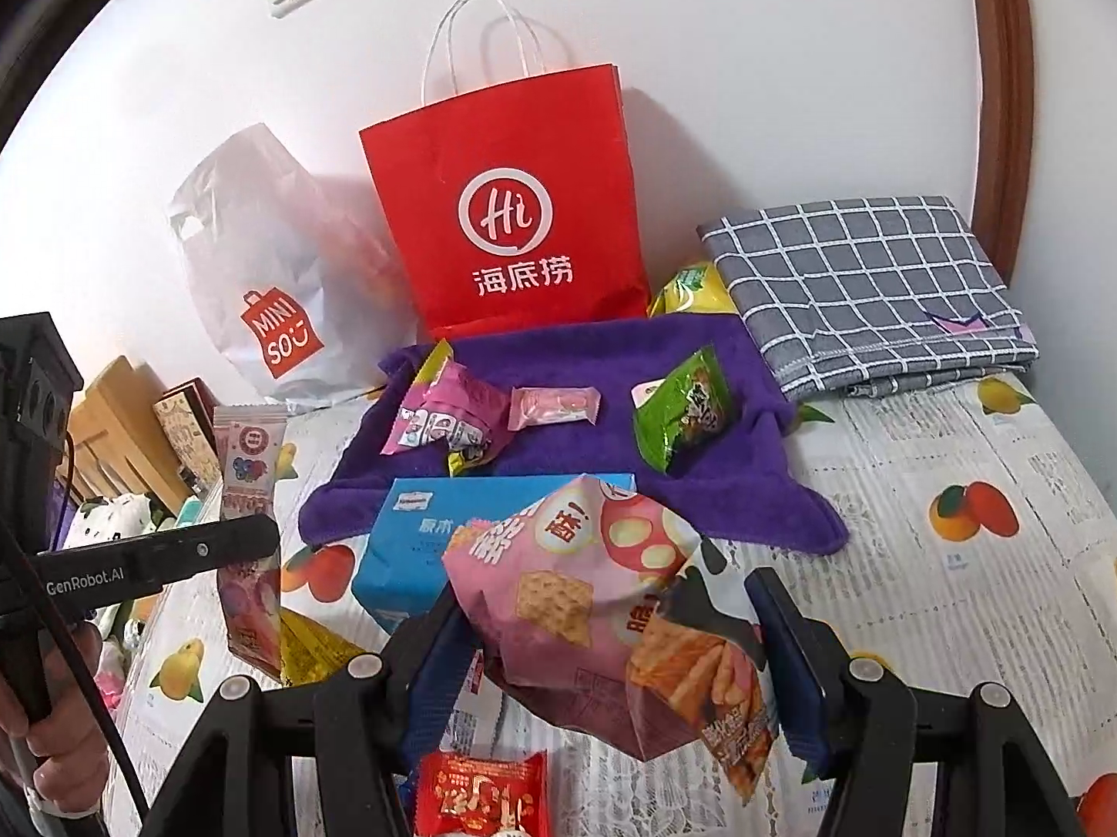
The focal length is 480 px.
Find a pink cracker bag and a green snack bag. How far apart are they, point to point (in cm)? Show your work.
Pink cracker bag: pixel (584, 591), depth ≈ 8.4 cm
Green snack bag: pixel (688, 406), depth ≈ 31.0 cm
Difference in the image plane ≈ 7.7 cm
Depth difference = 31.0 - 8.4 = 22.6 cm
Straight-line distance = √(difference in the image plane² + depth difference²) = √(7.7² + 22.6²) = 23.9 cm
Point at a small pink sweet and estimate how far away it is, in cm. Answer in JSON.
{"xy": [555, 406], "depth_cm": 37.4}
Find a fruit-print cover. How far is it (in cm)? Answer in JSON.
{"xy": [992, 622], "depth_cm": 20.6}
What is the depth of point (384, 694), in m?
0.068
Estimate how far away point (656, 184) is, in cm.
45.5
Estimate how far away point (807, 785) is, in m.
0.171
